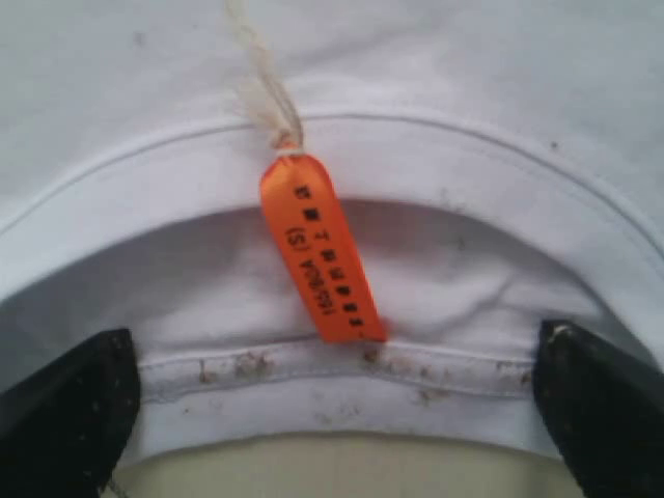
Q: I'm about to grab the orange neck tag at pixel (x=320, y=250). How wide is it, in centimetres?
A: 1.4 centimetres.
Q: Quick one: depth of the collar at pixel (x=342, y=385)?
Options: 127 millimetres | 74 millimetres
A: 127 millimetres
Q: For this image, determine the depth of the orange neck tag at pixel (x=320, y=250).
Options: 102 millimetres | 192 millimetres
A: 102 millimetres
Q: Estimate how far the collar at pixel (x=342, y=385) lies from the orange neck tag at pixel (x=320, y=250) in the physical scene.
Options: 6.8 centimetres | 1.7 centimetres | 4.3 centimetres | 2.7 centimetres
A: 4.3 centimetres
